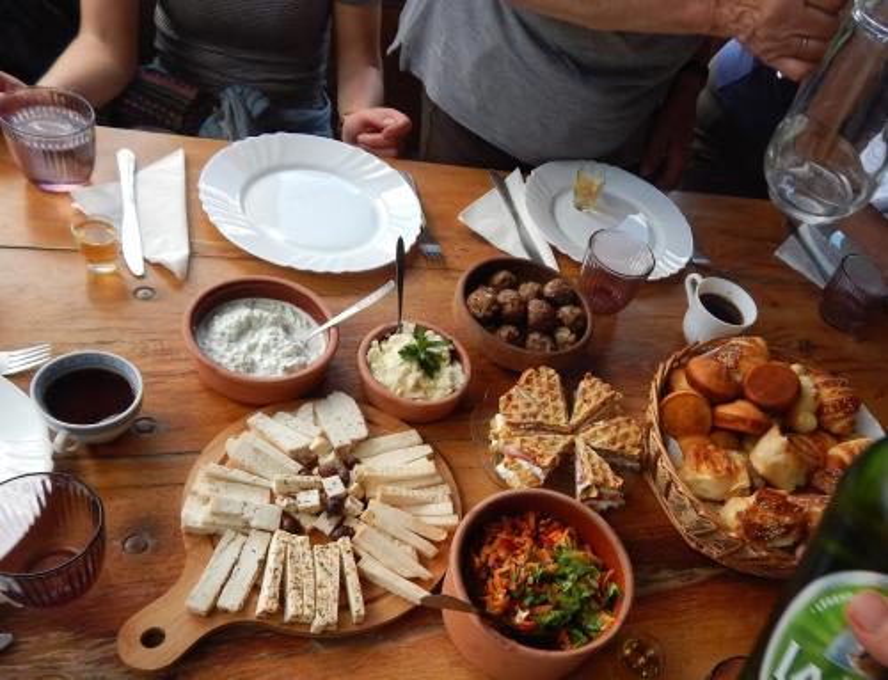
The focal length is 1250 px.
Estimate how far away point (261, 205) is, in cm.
145.7
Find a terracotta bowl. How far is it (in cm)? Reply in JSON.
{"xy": [258, 382], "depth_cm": 121.7}
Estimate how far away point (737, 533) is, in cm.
115.7
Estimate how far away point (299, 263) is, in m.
1.387
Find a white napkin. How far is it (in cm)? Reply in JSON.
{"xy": [150, 210], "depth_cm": 139.2}
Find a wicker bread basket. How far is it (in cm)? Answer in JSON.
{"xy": [695, 508], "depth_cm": 116.1}
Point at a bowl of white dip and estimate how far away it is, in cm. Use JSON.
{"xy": [258, 340], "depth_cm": 126.5}
